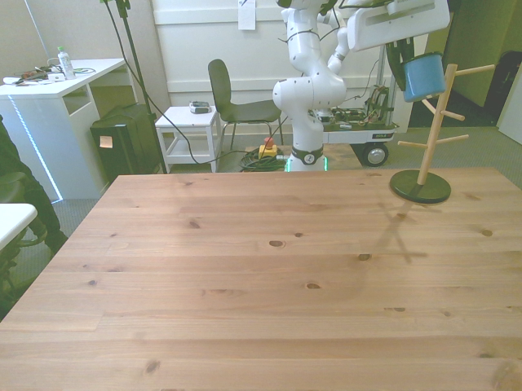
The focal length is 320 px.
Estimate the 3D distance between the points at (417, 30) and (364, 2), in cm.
12.3
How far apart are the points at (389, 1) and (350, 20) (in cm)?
7.7
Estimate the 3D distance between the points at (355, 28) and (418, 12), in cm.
12.8
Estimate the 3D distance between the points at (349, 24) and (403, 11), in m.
0.10
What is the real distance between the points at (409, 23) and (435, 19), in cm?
5.4
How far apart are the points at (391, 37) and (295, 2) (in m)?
0.51
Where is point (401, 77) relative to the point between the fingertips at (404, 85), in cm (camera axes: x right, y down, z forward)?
-1.2, -1.2, -1.6
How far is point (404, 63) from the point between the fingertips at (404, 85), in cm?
4.4
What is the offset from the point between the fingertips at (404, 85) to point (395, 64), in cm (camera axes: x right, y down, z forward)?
-2.6, -3.6, -2.2
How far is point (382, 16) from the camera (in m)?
0.63
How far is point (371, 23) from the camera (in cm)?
62.8
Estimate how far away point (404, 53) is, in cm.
65.4
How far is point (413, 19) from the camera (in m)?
0.63
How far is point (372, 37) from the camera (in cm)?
63.5
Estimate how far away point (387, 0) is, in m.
0.62
